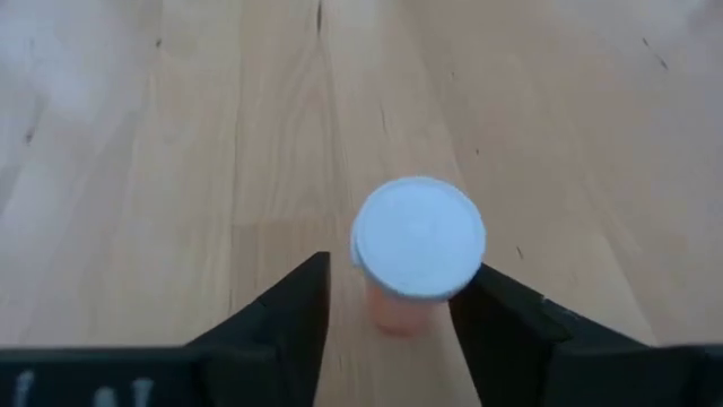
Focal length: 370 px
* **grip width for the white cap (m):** 0.025
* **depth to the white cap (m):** 0.072
